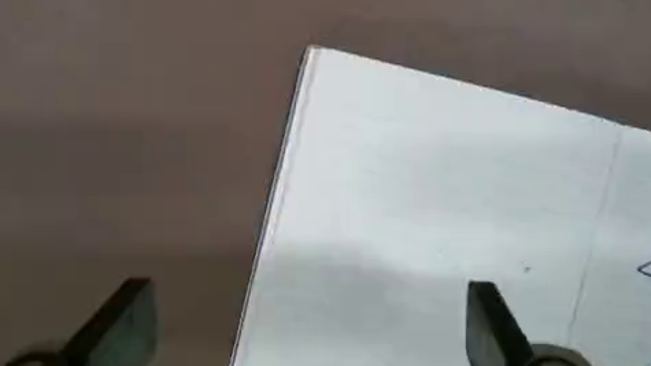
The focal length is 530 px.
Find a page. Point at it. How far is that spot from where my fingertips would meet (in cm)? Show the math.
Where the fingertips would meet: pixel (314, 288), depth ≈ 15.6 cm
Page: pixel (424, 184), depth ≈ 23.1 cm
Forward = object depth - fingertip depth = 23.1 - 15.6 = 7.5 cm
Right of the fingertips ≈ 4.4 cm
Down from the fingertips ≈ -2.1 cm
Total distance = sqrt(forward^2 + right^2 + down^2) = sqrt(7.5^2 + 4.4^2 + (-2.1)^2) = 8.9 cm
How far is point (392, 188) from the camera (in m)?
0.23
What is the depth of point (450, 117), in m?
0.23
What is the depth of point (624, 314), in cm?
23.6
